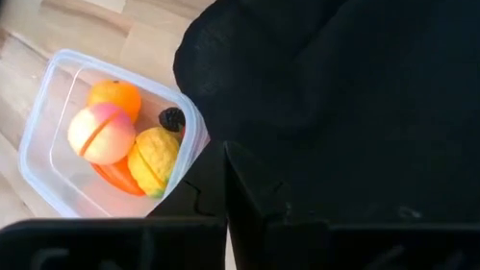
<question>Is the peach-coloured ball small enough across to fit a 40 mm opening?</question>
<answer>No</answer>
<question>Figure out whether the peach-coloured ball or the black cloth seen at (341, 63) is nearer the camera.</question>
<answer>The black cloth</answer>
